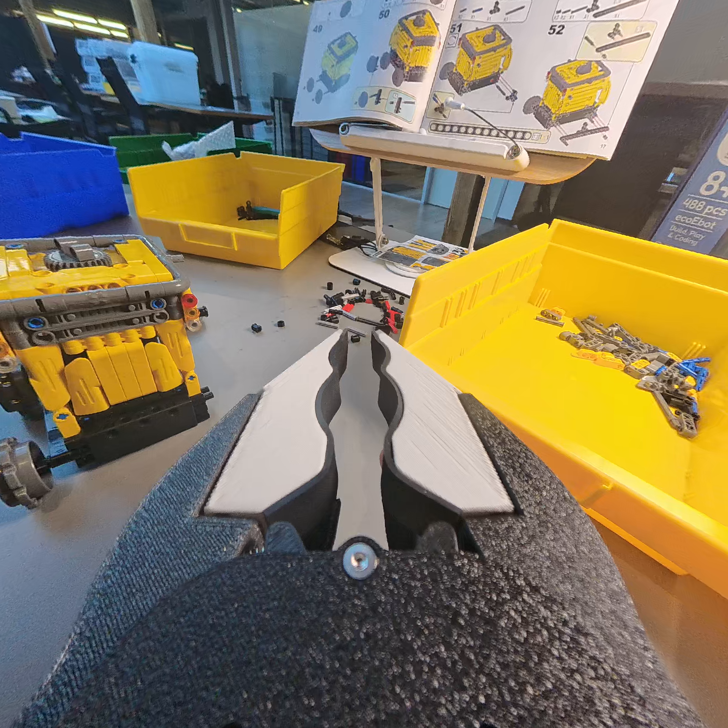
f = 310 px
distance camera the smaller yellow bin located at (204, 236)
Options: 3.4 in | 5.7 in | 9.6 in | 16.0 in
16.0 in
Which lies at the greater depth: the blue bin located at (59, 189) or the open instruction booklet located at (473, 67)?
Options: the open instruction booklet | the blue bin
the blue bin
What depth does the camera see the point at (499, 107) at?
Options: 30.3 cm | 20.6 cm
30.3 cm
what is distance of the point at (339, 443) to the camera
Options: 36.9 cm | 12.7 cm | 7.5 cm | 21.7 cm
21.7 cm
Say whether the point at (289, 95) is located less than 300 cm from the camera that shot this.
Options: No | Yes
No
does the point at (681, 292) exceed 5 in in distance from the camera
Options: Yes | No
Yes
